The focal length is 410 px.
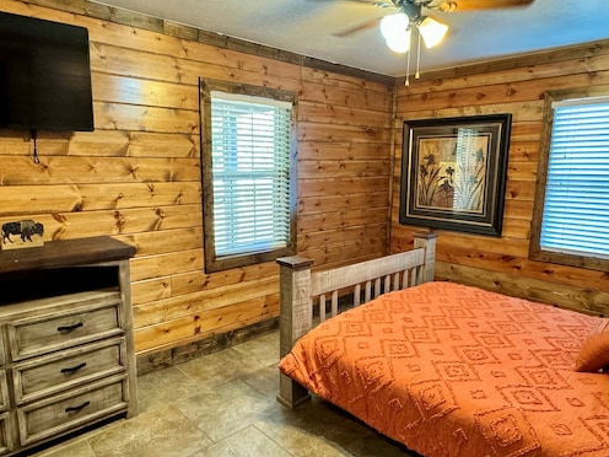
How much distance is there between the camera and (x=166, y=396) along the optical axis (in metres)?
2.65

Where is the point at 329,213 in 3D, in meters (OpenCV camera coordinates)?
(0.25, -0.15, 4.09)

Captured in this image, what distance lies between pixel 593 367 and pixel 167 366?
2.66m

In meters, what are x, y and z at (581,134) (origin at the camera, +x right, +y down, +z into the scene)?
(2.24, -0.76, 3.28)

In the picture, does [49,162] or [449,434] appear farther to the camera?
[49,162]

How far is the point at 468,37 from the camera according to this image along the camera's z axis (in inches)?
119

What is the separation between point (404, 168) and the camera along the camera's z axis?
14.8ft

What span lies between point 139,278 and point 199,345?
76cm

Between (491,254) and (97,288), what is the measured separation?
336cm

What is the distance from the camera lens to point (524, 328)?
236 centimetres

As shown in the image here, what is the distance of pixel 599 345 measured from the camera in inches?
73.3

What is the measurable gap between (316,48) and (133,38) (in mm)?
1450

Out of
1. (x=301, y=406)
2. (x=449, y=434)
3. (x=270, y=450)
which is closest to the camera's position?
(x=449, y=434)

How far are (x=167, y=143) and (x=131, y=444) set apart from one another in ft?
6.20

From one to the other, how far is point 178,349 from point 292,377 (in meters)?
1.16

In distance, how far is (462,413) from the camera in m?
1.67

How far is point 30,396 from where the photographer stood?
2.03 m

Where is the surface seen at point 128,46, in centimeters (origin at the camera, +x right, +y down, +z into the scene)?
(-113, -117, 263)

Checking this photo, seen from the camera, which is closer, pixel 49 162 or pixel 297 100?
pixel 49 162

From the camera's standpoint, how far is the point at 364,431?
7.48 ft

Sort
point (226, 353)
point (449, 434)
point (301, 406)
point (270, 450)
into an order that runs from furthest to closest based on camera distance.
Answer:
point (226, 353)
point (301, 406)
point (270, 450)
point (449, 434)

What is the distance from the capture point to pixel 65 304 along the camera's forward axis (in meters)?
2.10
